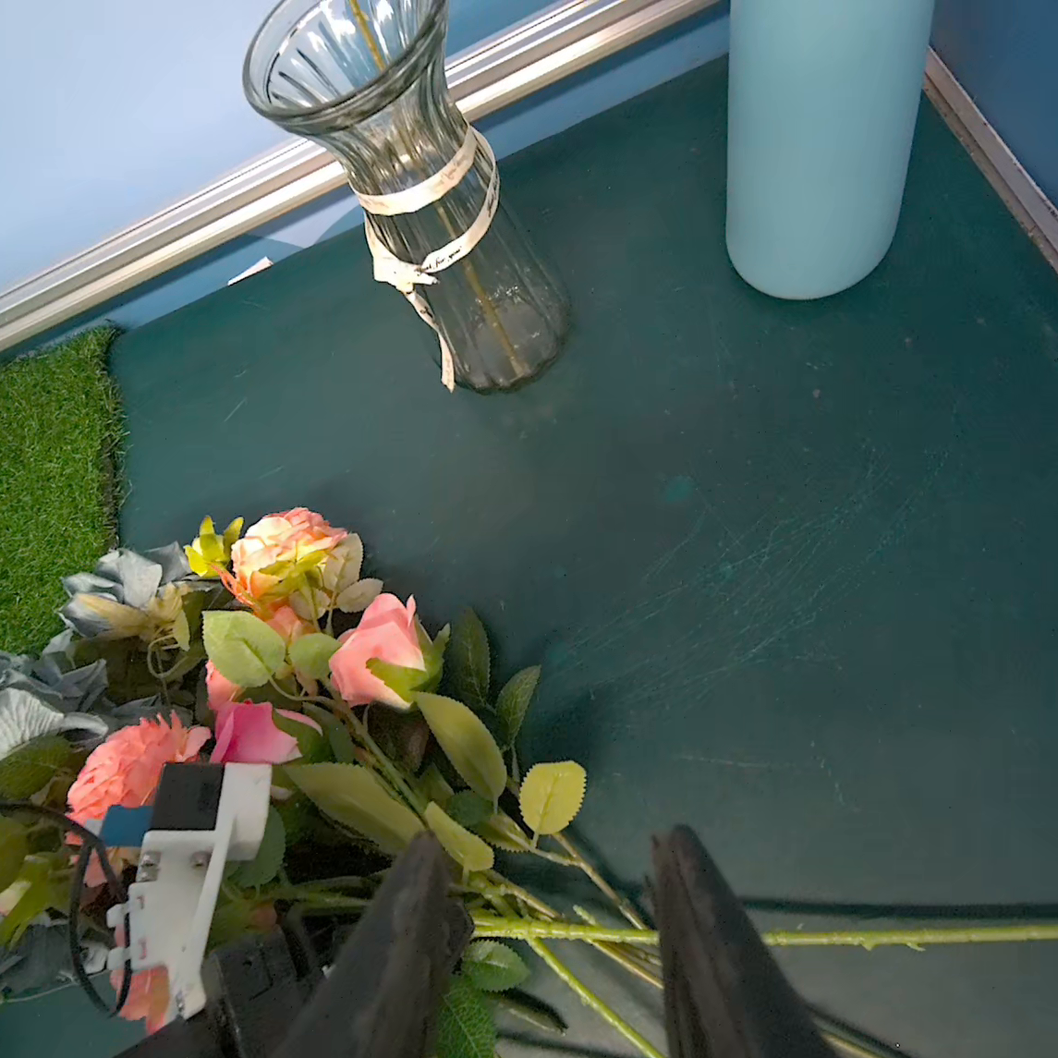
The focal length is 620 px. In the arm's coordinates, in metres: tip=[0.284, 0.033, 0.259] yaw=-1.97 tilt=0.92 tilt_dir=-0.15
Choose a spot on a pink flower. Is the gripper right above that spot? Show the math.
Pink flower: pixel (386, 637)
Where the gripper would land: (694, 842)
Gap right in the picture ≈ -0.160 m
Gap up in the picture ≈ 0.097 m
Picture right, in the arm's axes = (cos(yaw), sin(yaw)) = (cos(-1.97), sin(-1.97)) = (-0.389, -0.921)
Picture up, in the arm's axes = (-sin(yaw), cos(yaw)) = (0.921, -0.389)
Move = gap right × picture right + gap up × picture up = -0.160 × (-0.389, -0.921) + 0.097 × (0.921, -0.389) = (0.152, 0.110) m
New position = tip + move = (0.284, 0.033) + (0.152, 0.110) = (0.436, 0.143) m
Distance to move = √(0.152² + 0.110²) = 0.188 m
Lined up (within 0.02 m)? 0.188 ≥ 0.02, so no
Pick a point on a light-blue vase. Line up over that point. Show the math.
Light-blue vase: pixel (824, 59)
Where the gripper would land: (694, 842)
Gap right in the picture ≈ 0.092 m
Gap up in the picture ≈ 0.287 m
Picture right, in the arm's axes = (cos(yaw), sin(yaw)) = (cos(-1.97), sin(-1.97)) = (-0.389, -0.921)
Picture up, in the arm's axes = (-sin(yaw), cos(yaw)) = (0.921, -0.389)
Move = gap right × picture right + gap up × picture up = 0.092 × (-0.389, -0.921) + 0.287 × (0.921, -0.389) = (0.229, -0.196) m
New position = tip + move = (0.284, 0.033) + (0.229, -0.196) = (0.513, -0.163) m
Distance to move = √(0.229² + (-0.196)²) = 0.301 m
Lined up before the move (within 0.02 m)? 0.301 ≥ 0.02, so no
